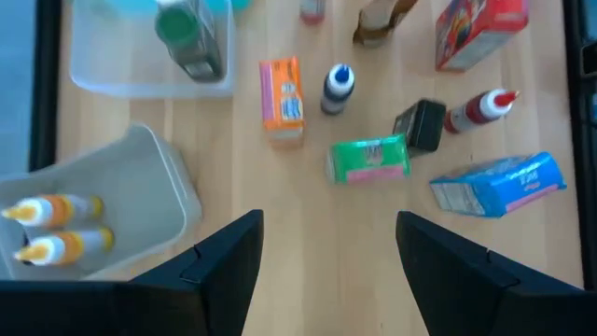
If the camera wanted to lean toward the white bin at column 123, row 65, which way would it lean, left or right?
Left.
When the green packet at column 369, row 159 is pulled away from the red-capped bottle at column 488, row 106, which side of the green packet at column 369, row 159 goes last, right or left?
Right.
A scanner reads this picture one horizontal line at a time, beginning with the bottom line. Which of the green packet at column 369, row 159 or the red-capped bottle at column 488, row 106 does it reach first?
The green packet.
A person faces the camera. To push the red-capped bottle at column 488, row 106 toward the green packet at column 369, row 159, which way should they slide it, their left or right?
Right.
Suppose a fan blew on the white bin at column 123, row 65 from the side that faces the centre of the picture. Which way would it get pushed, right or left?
Left.
